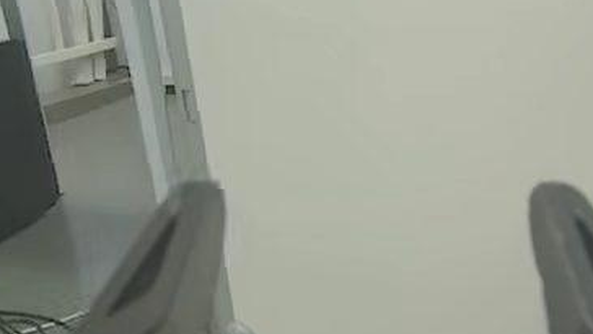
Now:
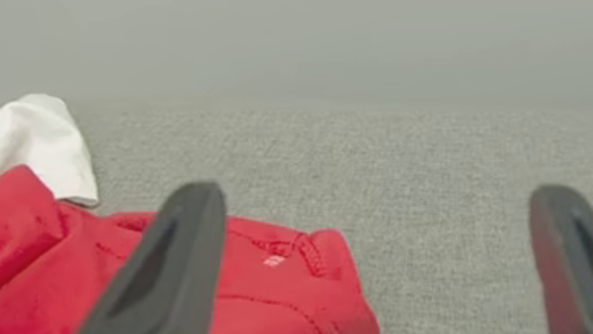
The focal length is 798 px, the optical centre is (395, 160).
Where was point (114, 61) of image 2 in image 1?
out of view
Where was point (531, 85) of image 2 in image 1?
out of view
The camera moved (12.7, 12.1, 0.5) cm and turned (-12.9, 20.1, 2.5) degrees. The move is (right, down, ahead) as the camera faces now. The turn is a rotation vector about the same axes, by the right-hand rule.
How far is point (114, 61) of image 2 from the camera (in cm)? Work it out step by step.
Same point in image 1: out of view, so can't triangulate
Estimated depth ≈ 75.8 cm
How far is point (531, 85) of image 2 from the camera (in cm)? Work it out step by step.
Same point in image 1: out of view, so can't triangulate
Estimated depth ≈ 71.2 cm
